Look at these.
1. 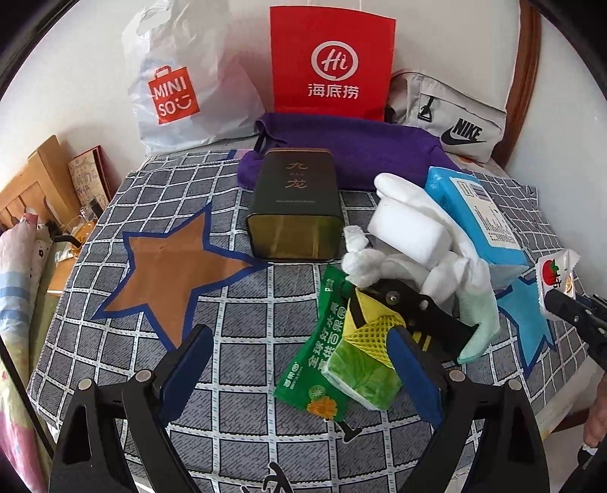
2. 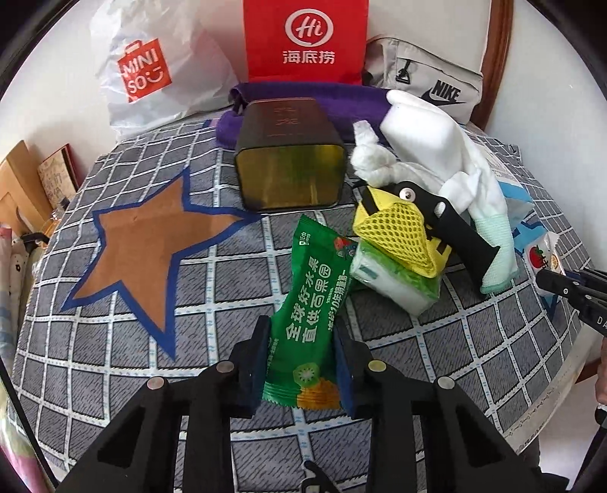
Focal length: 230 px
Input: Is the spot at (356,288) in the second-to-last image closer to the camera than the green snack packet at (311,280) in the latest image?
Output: no
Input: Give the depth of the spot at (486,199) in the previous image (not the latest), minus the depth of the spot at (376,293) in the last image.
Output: 3 in
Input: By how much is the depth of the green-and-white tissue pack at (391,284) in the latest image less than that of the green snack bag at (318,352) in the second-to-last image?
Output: 2 in
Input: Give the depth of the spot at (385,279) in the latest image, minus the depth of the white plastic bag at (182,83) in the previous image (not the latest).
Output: -5 in
